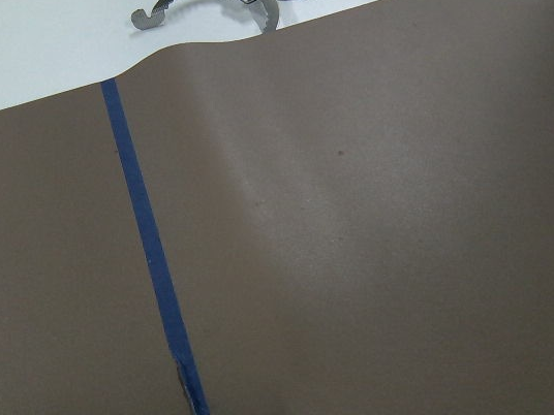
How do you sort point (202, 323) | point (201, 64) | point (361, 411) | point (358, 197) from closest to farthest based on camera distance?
point (361, 411), point (202, 323), point (358, 197), point (201, 64)

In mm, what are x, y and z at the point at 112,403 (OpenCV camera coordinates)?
(-78, 93, 225)

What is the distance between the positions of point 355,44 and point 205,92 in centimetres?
11.0

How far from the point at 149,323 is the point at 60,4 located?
0.448 m

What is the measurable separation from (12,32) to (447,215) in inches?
19.46

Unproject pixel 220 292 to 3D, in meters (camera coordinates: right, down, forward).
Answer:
(-0.029, 0.045, 0.250)

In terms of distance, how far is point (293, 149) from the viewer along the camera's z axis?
29.5 centimetres

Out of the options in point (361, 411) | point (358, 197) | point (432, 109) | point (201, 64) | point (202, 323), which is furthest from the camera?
point (201, 64)

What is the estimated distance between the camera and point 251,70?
1.082 ft

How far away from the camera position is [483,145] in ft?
0.954

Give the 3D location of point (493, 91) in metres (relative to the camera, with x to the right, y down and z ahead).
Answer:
(0.139, -0.075, 0.312)

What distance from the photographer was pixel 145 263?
261 millimetres

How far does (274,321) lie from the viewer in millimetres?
241

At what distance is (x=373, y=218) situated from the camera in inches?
10.58

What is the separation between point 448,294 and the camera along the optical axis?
0.801ft

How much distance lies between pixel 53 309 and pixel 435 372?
0.195 meters

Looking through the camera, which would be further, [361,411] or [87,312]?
[87,312]

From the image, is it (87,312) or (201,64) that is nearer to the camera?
(87,312)

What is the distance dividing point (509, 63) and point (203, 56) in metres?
0.206

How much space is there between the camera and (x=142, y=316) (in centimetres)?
24.6

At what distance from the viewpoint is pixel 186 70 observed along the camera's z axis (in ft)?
1.077

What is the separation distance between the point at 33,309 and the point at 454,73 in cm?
29.2

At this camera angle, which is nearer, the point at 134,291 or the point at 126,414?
the point at 126,414
